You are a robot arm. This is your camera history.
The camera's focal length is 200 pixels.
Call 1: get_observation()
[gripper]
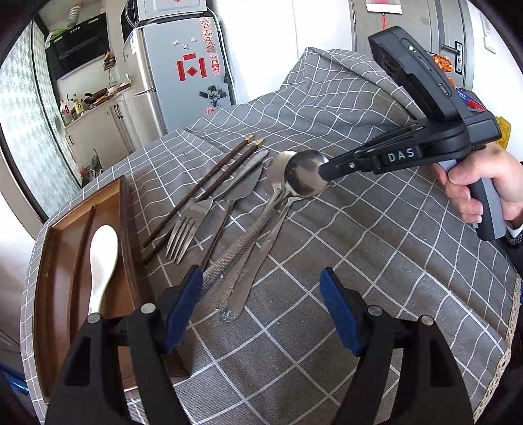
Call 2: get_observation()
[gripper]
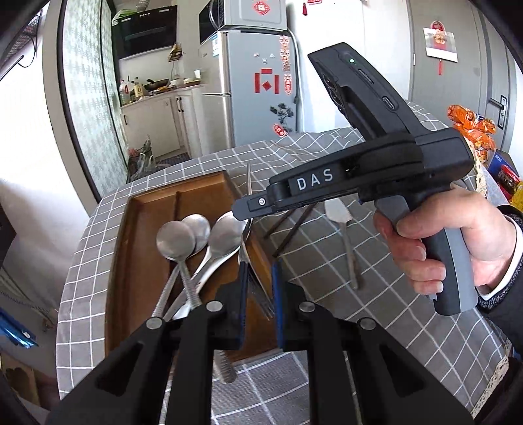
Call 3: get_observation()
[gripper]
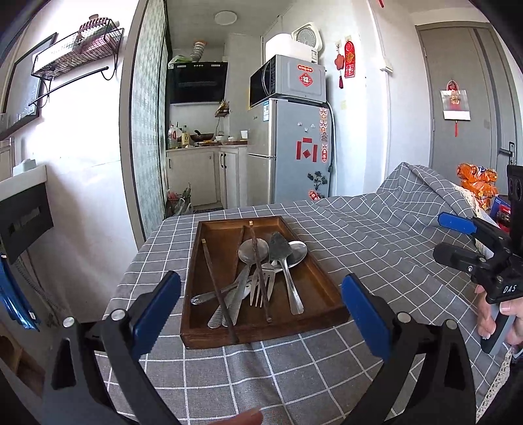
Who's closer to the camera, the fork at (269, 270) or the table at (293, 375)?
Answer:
table
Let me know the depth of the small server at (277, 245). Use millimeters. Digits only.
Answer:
310
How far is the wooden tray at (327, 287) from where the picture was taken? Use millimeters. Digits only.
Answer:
224
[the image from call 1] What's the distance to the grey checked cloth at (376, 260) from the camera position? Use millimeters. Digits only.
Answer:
141
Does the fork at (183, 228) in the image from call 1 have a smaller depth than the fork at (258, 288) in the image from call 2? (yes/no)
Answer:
no
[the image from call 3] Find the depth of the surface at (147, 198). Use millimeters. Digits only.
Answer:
1098
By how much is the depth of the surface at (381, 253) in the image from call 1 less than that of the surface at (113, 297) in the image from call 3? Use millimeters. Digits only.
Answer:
63
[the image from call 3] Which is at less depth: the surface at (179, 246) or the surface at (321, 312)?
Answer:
surface at (321, 312)
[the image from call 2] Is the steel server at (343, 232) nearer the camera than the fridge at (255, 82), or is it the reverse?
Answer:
steel server
